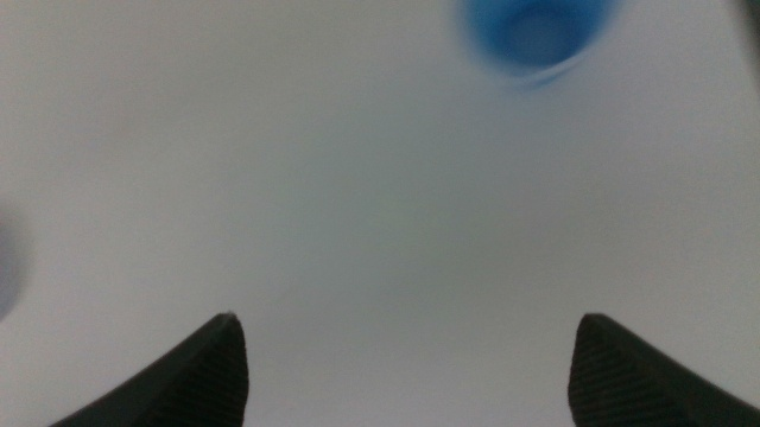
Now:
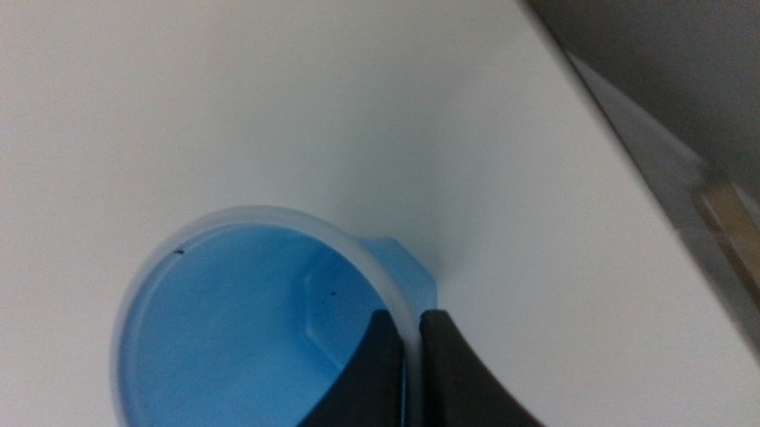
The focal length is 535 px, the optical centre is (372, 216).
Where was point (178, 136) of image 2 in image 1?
out of view
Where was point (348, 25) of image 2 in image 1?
out of view
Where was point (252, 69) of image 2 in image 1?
out of view
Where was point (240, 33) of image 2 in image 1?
out of view
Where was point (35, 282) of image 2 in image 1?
[286, 51]
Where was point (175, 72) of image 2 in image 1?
out of view
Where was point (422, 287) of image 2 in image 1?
[555, 60]
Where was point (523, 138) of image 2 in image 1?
out of view
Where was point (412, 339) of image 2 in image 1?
on the gripper
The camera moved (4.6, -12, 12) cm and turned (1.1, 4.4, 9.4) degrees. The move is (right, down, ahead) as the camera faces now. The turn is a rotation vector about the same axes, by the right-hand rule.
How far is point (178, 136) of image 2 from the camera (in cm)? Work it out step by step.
Match in image 1: out of view, so can't triangulate
Depth by eye: about 21.5 cm
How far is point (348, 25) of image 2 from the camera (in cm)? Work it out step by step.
Match in image 1: out of view, so can't triangulate
Depth by eye: about 19.4 cm
